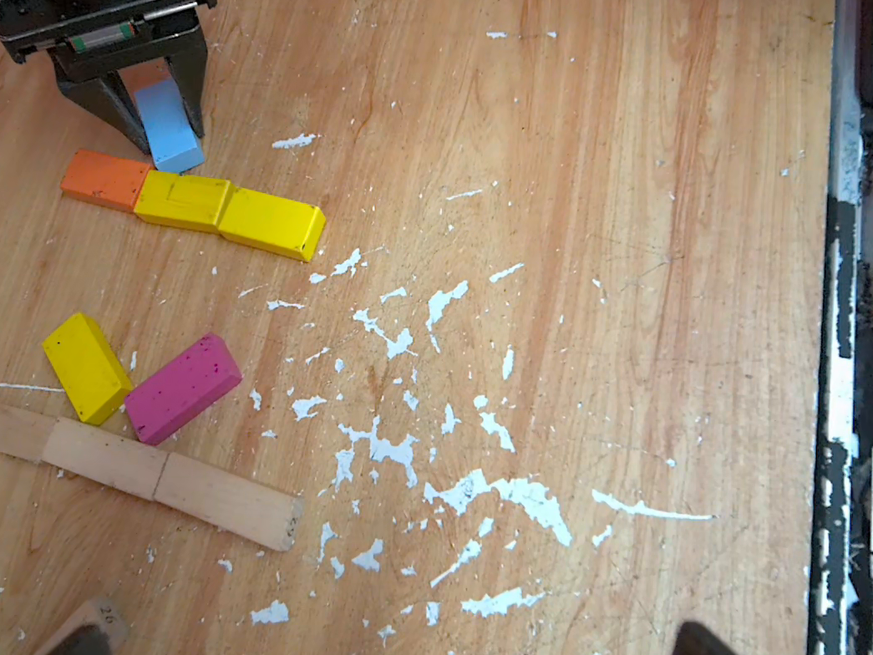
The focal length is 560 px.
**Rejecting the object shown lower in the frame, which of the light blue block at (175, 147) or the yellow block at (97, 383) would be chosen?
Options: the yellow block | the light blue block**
the light blue block

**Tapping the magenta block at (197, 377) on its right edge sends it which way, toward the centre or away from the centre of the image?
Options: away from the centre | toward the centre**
away from the centre

